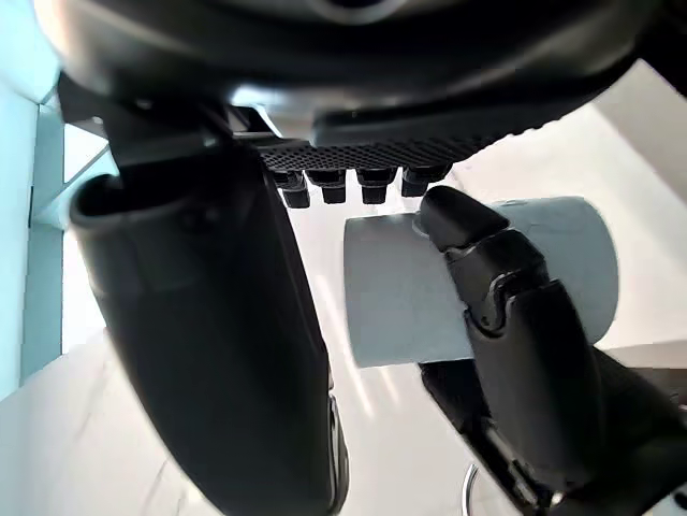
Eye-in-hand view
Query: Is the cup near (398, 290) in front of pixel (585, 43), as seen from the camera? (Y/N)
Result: N.
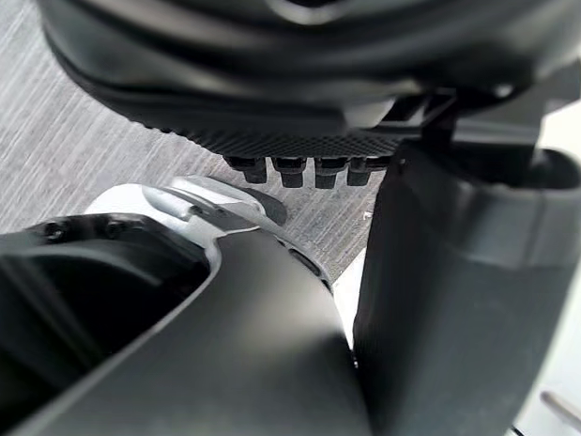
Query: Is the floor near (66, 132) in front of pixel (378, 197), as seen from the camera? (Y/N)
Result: N.
